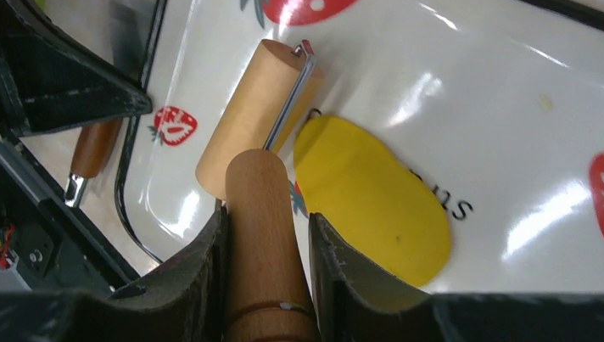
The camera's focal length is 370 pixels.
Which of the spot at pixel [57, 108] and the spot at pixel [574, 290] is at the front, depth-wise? spot at pixel [574, 290]
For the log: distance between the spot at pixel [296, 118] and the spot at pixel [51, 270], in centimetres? 35.3
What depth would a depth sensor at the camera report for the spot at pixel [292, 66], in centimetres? 18.1
